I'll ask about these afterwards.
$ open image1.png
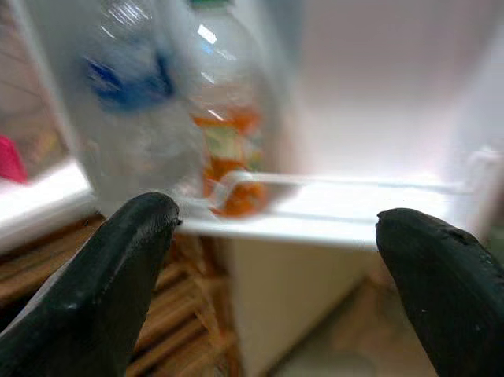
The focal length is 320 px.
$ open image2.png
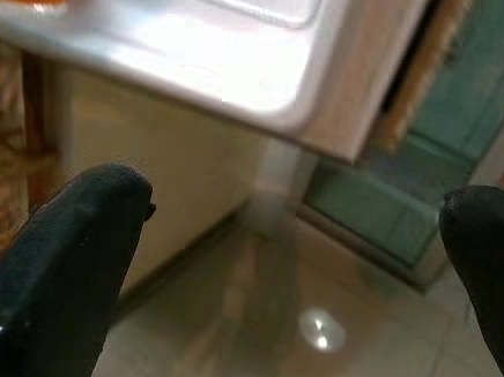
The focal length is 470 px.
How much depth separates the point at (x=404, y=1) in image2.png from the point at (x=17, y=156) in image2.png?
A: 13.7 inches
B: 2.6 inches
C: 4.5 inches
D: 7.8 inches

A

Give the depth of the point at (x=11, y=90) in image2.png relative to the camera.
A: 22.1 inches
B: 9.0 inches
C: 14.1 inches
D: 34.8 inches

A

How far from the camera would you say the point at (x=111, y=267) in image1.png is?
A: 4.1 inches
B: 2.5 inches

B

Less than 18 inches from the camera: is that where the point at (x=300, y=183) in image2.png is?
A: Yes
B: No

B

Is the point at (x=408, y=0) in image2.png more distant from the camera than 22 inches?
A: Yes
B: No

B

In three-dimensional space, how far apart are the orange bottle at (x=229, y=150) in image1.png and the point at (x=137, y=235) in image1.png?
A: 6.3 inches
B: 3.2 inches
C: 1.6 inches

A

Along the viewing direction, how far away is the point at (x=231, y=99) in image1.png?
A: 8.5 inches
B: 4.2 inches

A

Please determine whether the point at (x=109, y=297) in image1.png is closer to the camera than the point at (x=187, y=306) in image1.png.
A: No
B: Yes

B

